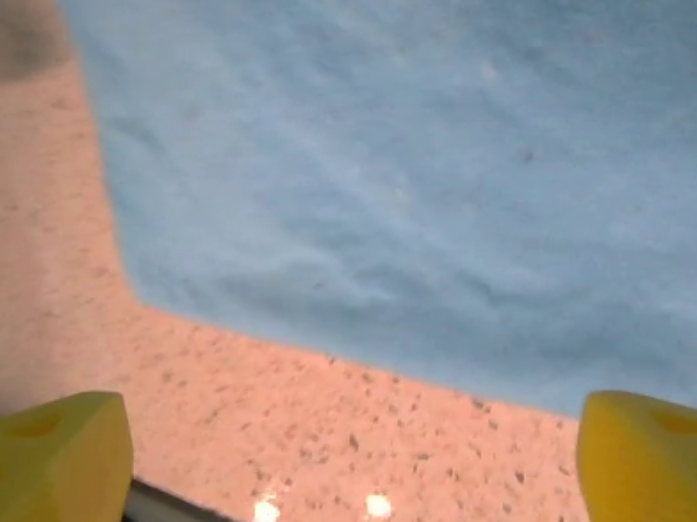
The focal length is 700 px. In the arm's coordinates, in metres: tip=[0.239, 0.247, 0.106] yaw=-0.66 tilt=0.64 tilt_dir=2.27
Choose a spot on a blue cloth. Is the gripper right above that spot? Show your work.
Blue cloth: at (492, 43)
Spot straight below the gripper: (586, 203)
Gap right in the picture ~ -0.025 m
Gap up in the picture ~ 0.036 m
Picture right, in the arm's axes = (cos(yaw), sin(yaw)) = (cos(-0.66), sin(-0.66)) = (0.790, -0.613)
Picture up, in the arm's axes = (-sin(yaw), cos(yaw)) = (0.613, 0.790)
Move = gap right * picture right + gap up * picture up = -0.025 * (0.790, -0.613) + 0.036 * (0.613, 0.790) = (0.002, 0.044) m
New position = tip + move = (0.239, 0.247) + (0.002, 0.044) = (0.241, 0.291) m
Distance to move = sqrt(0.002**2 + 0.044**2) = 0.044 m
Lined up (within 0.02 m)? 0.044 >= 0.02, so no
